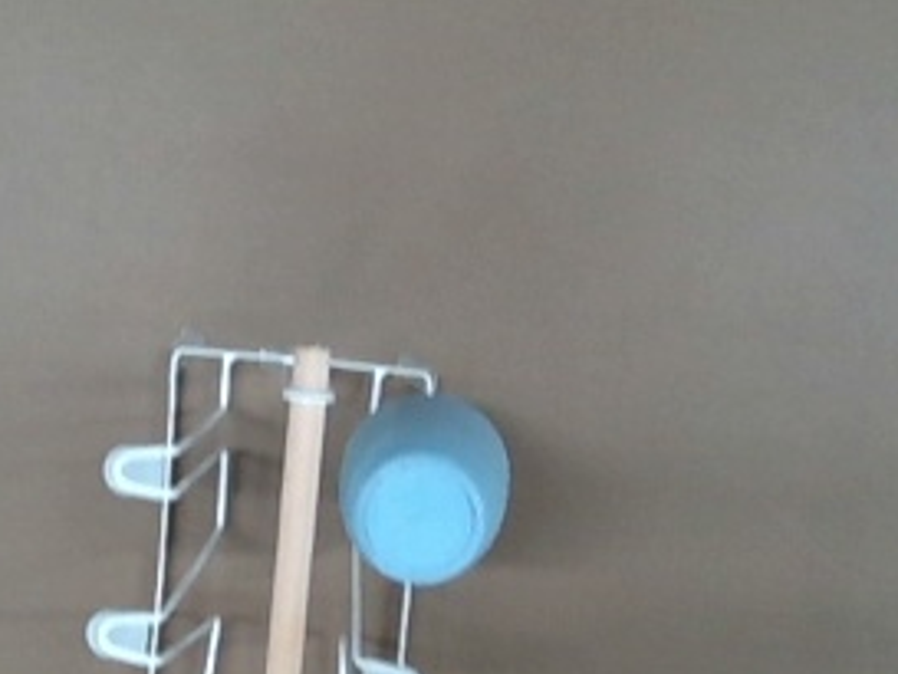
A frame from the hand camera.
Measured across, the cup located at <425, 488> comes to 71 millimeters.
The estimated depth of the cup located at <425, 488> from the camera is 499 millimeters.
